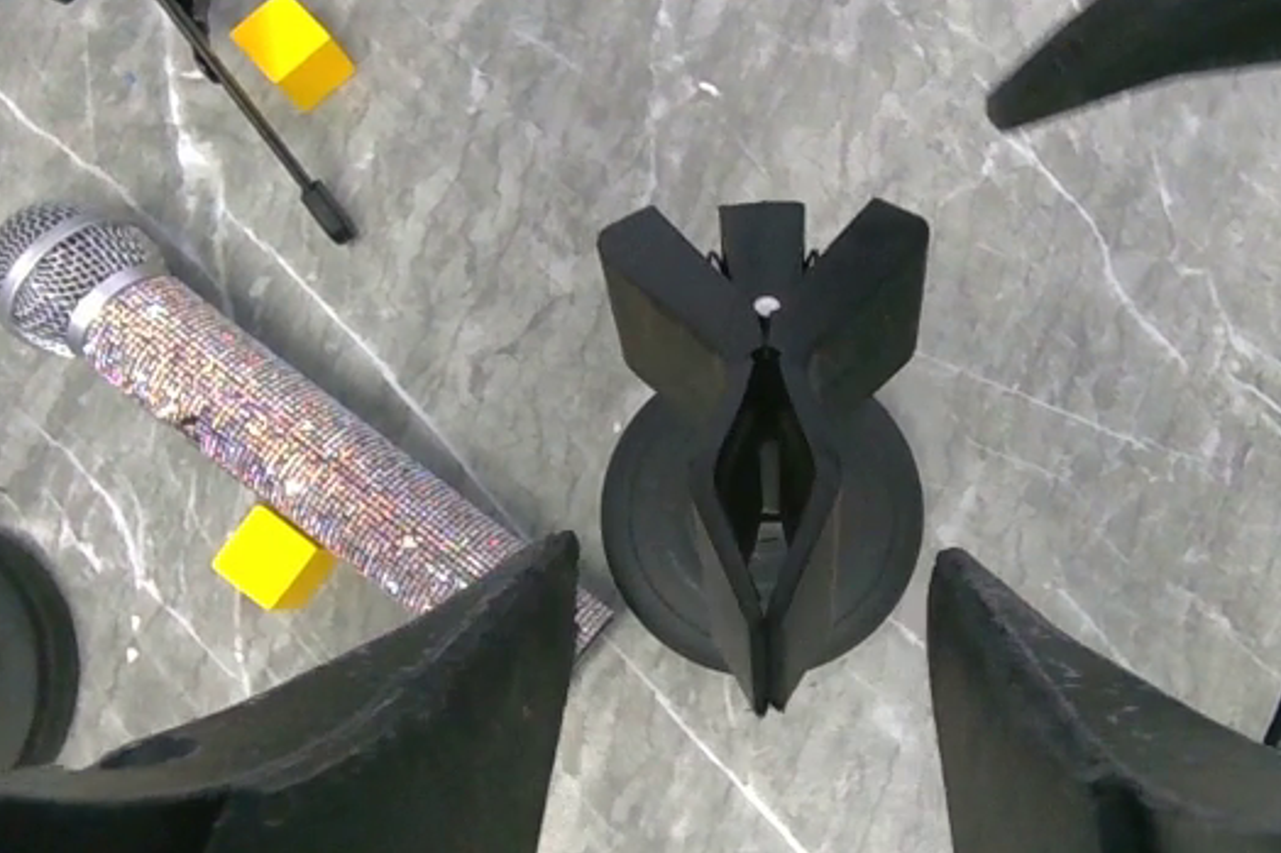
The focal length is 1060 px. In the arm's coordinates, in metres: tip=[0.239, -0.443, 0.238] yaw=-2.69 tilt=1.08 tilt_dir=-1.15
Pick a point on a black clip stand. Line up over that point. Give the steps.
Black clip stand: at (763, 519)
Going straight down, the gripper lands at: (751, 562)
Offset right in the image ≈ 0.002 m
Offset up in the image ≈ 0.007 m
Image right, in the arm's axes = (cos(yaw), sin(yaw)) = (cos(-2.69), sin(-2.69)) = (-0.900, -0.436)
Image up, in the arm's axes = (-sin(yaw), cos(yaw)) = (0.436, -0.900)
Move = offset right × image right + offset up × image up = 0.002 × (-0.900, -0.436) + 0.007 × (0.436, -0.900) = (0.001, -0.007) m
Goal = tip + move = (0.239, -0.443) + (0.001, -0.007) = (0.240, -0.450) m
Distance to move = √(0.001² + (-0.007)²) = 0.007 m
Lined up before the move (within 0.02 m)? 0.007 < 0.02, so yes
